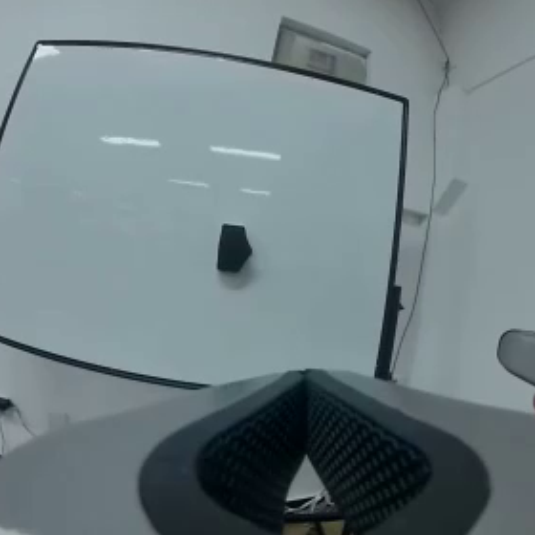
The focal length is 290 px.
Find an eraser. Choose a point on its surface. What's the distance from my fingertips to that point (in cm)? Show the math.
Where the fingertips would meet: at (328, 366), depth ≈ 11.0 cm
Eraser: at (235, 251), depth ≈ 65.6 cm
Ahead = object depth - fingertip depth = 65.6 - 11.0 = 54.6 cm
Right of the fingertips ≈ -17.6 cm
Down from the fingertips ≈ -1.4 cm
Total distance = √(ahead² + right² + down²) = √(54.6² + (-17.6)² + (-1.4)²) = 57.4 cm
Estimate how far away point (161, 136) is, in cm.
67.7
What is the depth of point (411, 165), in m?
1.315
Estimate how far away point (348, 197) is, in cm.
77.1
